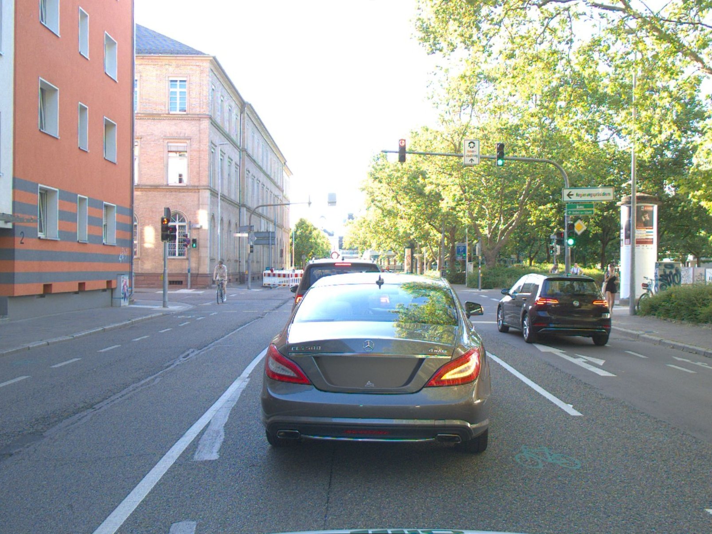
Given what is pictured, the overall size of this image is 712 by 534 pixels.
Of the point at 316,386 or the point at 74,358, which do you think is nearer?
the point at 316,386

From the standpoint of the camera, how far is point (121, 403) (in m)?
8.30

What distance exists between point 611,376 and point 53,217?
638 inches

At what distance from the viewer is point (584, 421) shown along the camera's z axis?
23.6 ft

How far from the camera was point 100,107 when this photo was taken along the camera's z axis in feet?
78.4

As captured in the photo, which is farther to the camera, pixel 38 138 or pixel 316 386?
pixel 38 138

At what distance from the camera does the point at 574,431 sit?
6775 mm

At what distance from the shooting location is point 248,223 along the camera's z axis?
59284 millimetres

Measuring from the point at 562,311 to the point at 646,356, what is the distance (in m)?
1.84

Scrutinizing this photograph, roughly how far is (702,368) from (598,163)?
36.2 meters

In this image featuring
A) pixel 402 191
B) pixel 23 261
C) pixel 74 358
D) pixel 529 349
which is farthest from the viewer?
pixel 402 191

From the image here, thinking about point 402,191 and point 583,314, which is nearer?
point 583,314

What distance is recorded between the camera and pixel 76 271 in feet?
71.6

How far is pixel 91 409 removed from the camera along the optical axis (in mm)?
8080

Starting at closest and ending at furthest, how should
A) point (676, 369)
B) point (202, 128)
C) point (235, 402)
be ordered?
point (235, 402), point (676, 369), point (202, 128)

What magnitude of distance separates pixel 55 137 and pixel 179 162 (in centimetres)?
2444

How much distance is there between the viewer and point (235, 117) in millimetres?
53746

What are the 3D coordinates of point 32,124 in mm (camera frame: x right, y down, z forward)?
(-8435, -3545, 18866)

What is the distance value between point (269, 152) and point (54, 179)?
53723 mm

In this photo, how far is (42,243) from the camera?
19.5 meters

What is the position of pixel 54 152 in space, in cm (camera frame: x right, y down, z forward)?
(-843, -304, 2025)

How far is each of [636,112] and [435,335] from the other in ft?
64.8

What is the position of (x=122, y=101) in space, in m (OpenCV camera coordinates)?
(-8.44, -5.69, 26.09)
